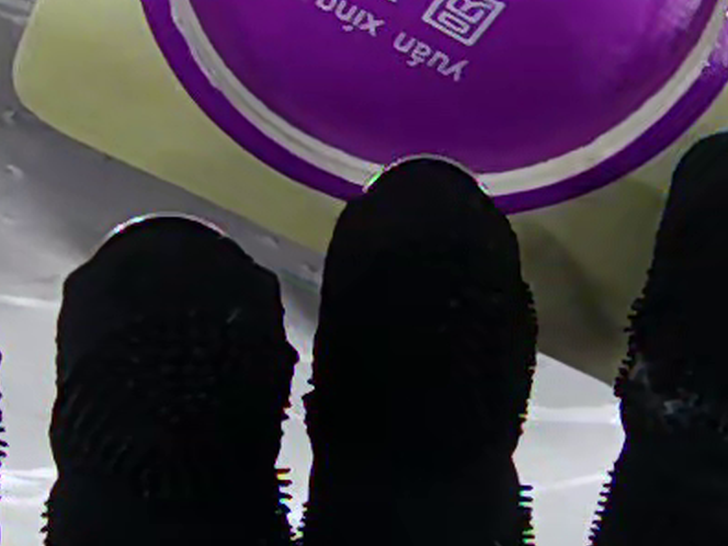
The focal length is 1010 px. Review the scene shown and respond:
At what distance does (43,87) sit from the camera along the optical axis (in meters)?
0.10

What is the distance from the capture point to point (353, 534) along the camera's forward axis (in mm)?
91

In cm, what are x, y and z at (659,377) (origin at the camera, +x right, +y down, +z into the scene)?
(2.5, 0.9, 8.6)

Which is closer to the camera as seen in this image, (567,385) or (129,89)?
(129,89)

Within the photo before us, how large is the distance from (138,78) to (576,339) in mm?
57

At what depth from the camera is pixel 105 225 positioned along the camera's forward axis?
11.8 centimetres

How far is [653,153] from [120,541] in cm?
6.0

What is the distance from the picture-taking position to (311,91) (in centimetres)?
9.4

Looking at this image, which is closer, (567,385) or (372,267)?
(372,267)

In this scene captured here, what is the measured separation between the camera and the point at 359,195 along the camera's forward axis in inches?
3.61

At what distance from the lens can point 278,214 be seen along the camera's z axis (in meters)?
0.11

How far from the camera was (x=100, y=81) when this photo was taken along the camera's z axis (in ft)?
0.31

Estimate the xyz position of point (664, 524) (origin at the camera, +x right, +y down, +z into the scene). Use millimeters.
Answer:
(26, 22, 87)

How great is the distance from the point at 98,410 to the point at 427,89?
41 mm

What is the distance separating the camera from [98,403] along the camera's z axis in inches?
3.39

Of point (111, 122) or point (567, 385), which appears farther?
point (567, 385)

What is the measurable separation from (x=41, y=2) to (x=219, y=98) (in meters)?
0.02

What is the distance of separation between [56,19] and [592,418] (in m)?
0.09

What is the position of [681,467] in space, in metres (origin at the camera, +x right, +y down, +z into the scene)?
(0.027, 0.017, 0.086)

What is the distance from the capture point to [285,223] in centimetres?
10.6

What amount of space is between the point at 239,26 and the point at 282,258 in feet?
0.12
